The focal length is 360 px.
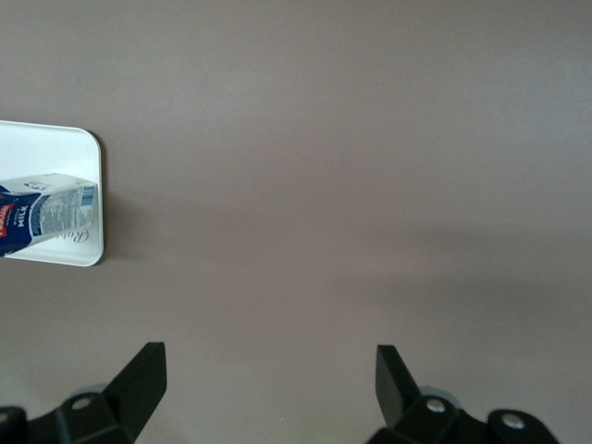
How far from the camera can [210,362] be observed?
61.8 cm

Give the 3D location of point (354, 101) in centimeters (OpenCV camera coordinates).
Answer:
(8.0, -17.3, 50.5)

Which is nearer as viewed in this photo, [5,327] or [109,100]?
[109,100]

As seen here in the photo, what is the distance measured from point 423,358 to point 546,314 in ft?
0.659

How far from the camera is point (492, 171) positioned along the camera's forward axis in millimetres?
512

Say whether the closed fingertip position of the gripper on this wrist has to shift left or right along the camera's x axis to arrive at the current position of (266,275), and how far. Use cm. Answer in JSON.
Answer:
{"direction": "left", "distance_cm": 4.0}

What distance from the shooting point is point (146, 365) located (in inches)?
5.13

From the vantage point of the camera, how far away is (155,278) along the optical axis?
59.1cm

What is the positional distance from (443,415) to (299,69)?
486mm

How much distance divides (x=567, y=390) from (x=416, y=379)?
0.790 feet

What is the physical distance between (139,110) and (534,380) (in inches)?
29.73

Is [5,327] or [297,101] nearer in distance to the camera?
[297,101]

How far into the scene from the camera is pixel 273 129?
1.715ft

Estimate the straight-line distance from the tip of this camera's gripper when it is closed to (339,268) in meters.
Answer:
0.406

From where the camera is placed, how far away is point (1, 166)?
565 millimetres

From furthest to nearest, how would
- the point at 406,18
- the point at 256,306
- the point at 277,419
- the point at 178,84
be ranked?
the point at 277,419 → the point at 256,306 → the point at 178,84 → the point at 406,18

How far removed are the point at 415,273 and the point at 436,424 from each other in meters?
0.480

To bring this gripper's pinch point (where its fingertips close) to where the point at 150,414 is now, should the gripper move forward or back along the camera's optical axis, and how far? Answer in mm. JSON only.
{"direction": "back", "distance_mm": 29}

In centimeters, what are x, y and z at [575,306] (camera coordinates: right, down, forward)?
(42.7, 12.8, 54.6)

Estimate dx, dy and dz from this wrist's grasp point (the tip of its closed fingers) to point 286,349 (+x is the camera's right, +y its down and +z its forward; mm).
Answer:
(-10, 152, 437)

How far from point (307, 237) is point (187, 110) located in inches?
10.25

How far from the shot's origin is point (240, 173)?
541 millimetres

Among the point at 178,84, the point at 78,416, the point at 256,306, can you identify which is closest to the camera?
the point at 78,416

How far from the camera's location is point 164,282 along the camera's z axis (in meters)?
0.591

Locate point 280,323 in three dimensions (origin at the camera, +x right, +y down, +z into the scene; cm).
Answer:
(-2.9, 16.5, 59.1)

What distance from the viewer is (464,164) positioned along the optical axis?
512 mm

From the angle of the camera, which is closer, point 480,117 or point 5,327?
point 480,117
